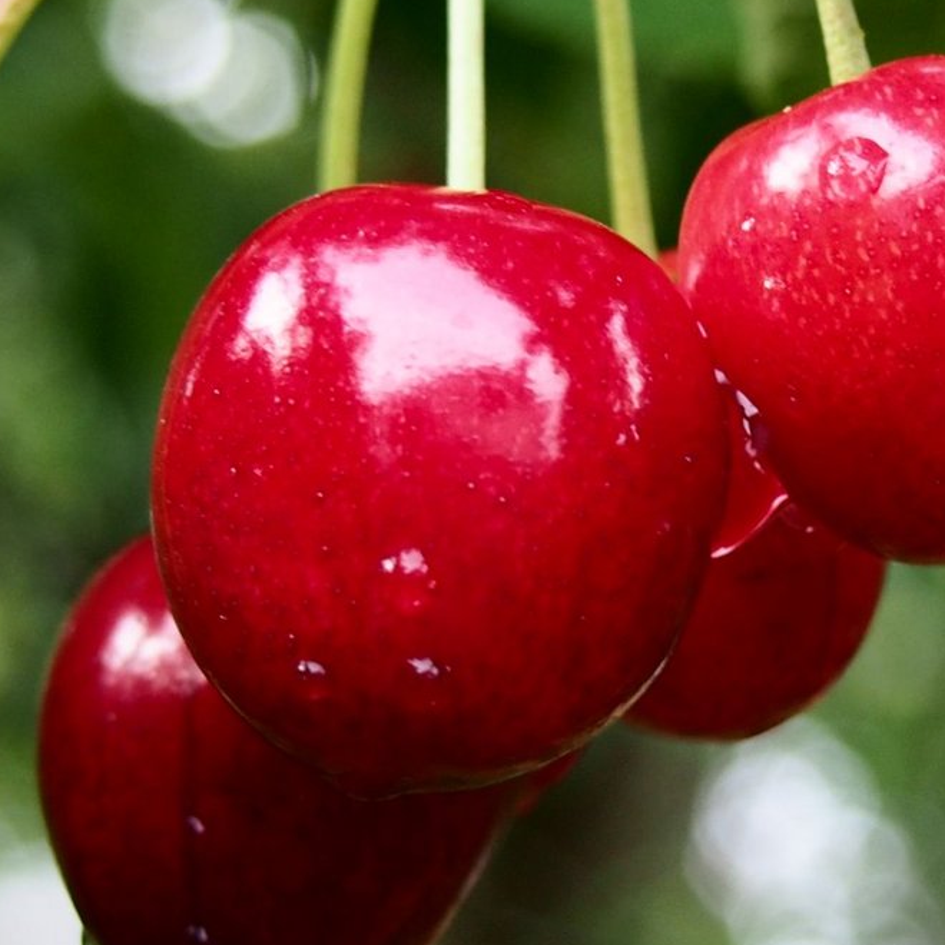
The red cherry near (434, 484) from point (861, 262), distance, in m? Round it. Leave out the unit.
0.02

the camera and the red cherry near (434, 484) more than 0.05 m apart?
Yes.

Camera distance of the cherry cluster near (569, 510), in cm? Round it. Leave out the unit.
11

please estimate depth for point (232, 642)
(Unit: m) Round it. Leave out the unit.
0.11

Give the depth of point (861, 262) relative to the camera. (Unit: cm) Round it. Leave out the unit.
12

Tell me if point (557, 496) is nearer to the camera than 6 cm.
No.

